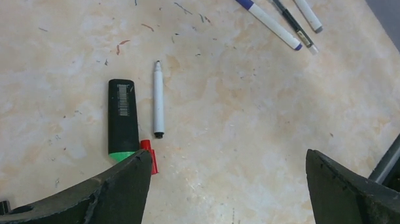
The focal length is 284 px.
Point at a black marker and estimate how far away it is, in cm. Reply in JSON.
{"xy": [123, 119], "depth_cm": 26.1}
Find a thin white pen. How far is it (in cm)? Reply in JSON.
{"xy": [158, 99], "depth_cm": 28.9}
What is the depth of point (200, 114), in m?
0.315
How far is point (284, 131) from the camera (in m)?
0.362
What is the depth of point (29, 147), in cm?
23.4
